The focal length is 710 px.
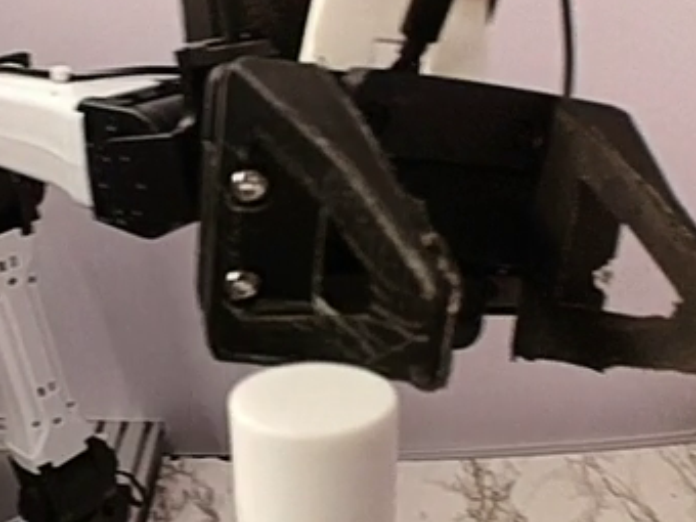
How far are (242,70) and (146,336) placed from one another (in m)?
0.671

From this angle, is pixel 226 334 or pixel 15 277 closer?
pixel 226 334

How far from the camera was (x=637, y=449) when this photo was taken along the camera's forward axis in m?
0.775

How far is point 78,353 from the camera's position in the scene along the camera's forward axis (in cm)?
78.0

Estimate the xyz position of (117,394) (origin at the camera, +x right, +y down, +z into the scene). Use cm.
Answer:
(-27.6, 15.9, 80.7)

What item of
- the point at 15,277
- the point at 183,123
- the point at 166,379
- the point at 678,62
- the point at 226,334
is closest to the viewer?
the point at 226,334

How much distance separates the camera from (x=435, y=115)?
157 mm

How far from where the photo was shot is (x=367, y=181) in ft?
0.424

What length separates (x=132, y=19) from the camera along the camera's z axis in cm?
61.7

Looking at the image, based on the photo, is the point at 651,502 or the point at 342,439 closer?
the point at 342,439

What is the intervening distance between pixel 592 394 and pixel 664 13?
0.445 metres

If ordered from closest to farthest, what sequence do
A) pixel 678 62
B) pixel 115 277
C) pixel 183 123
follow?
1. pixel 183 123
2. pixel 678 62
3. pixel 115 277

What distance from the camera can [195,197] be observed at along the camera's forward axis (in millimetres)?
262

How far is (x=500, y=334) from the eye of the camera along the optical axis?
76.9cm

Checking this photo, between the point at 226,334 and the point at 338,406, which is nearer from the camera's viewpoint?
the point at 338,406

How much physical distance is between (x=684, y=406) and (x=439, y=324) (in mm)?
845

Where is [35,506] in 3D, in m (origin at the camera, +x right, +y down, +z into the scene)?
(-0.256, 0.202, 0.519)

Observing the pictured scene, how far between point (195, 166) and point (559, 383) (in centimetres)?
65.0

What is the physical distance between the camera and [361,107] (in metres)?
0.149

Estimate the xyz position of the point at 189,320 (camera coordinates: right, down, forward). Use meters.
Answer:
(-0.176, 0.065, 0.769)

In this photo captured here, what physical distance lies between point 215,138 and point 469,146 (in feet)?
0.193

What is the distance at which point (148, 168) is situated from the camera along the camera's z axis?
26.8 cm
